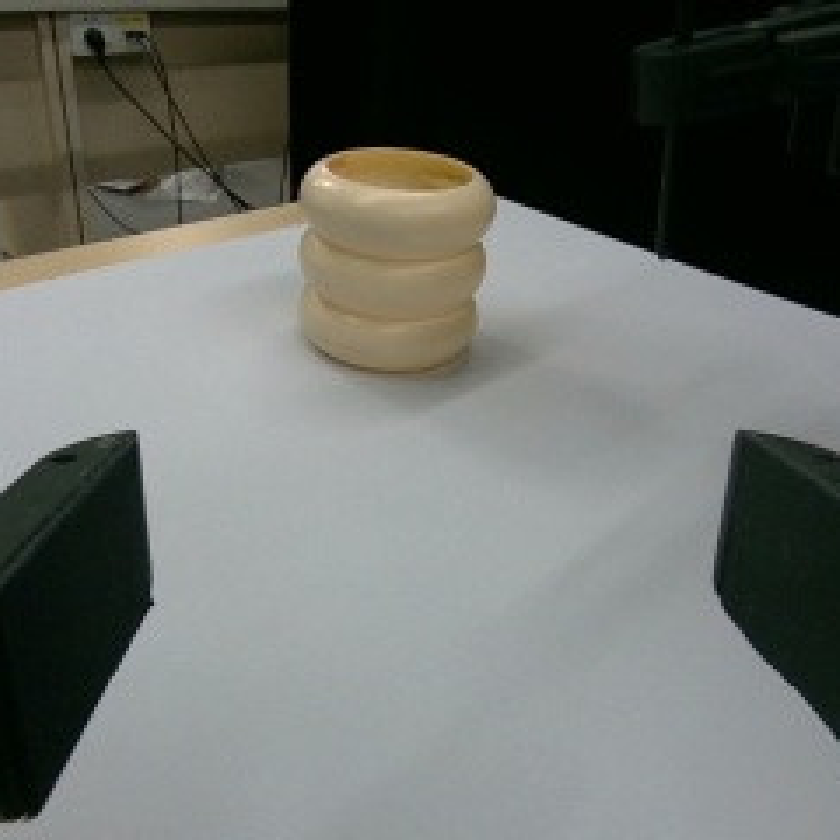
Operator: Quick one: is the cream holder under 150 millimetres wide? True or false?
Robot: True.
